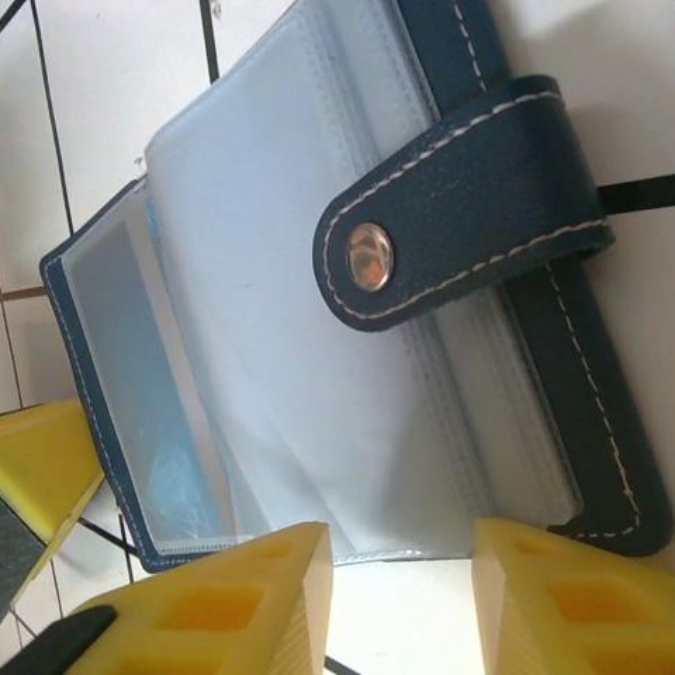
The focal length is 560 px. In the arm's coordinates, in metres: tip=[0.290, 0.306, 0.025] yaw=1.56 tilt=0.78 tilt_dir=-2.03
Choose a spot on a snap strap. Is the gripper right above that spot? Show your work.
Snap strap: at (490, 197)
Going straight down, the gripper lands at: (417, 539)
Error right in the picture ≈ 0.021 m
Error up in the picture ≈ 0.055 m
Picture right, in the arm's axes = (cos(yaw), sin(yaw)) = (cos(1.56), sin(1.56)) = (0.011, 1.000)
Picture up, in the arm's axes = (-sin(yaw), cos(yaw)) = (-1.000, 0.011)
Move = error right * picture right + error up * picture up = 0.021 * (0.011, 1.000) + 0.055 * (-1.000, 0.011) = (-0.055, 0.022) m
Goal = tip + move = (0.290, 0.306) + (-0.055, 0.022) = (0.235, 0.328) m
Distance to move = sqrt((-0.055)^2 + 0.022^2) = 0.059 m
Lined up (within 0.02 m)? 0.059 >= 0.02, so no
